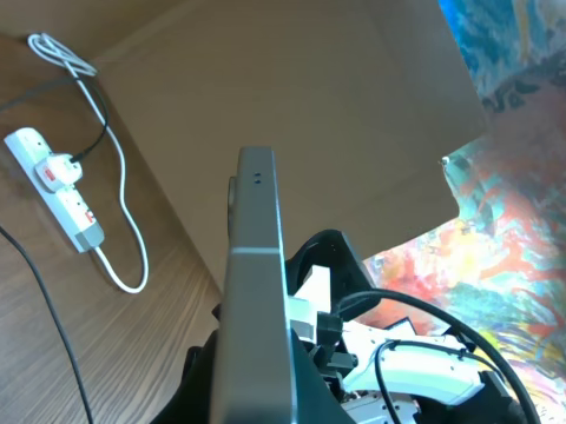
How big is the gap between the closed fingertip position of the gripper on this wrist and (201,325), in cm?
79.3

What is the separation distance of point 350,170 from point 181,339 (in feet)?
1.798

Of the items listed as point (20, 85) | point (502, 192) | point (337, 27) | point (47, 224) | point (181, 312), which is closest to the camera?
point (47, 224)

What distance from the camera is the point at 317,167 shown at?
0.947 meters

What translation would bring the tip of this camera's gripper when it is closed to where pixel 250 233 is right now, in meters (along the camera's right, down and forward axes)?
(0.000, -0.028, 0.000)

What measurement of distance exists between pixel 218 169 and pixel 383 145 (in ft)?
1.327

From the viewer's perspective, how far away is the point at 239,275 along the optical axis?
0.273 ft

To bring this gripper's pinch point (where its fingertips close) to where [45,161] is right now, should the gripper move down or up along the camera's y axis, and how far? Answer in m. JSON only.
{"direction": "up", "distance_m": 0.106}

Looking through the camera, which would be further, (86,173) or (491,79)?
(491,79)

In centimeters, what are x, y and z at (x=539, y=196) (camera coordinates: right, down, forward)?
(147.4, -9.2, 231.2)

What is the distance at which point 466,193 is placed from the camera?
7.678 ft

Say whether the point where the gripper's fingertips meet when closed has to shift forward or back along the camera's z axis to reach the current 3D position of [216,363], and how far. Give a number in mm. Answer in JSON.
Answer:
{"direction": "back", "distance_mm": 28}

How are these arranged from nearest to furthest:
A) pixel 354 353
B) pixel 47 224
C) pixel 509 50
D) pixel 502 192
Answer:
pixel 354 353
pixel 47 224
pixel 509 50
pixel 502 192

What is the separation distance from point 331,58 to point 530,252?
2.115 metres

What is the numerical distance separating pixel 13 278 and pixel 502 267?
102.29 inches

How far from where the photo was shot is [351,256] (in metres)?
0.289

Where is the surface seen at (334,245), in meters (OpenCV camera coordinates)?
(0.038, 0.026, 0.297)

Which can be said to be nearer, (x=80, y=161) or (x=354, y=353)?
(x=354, y=353)

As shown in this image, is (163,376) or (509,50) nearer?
(163,376)

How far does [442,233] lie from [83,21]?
2.215 metres

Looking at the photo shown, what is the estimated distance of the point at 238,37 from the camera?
87.9 centimetres

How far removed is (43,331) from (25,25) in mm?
553

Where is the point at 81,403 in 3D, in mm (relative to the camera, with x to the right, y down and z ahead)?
(-246, 235, 446)

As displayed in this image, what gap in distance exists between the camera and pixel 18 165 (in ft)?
1.720

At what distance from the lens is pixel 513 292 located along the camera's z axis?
2449 mm

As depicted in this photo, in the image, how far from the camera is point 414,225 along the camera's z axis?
0.983m

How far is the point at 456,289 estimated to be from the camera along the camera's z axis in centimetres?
246.7
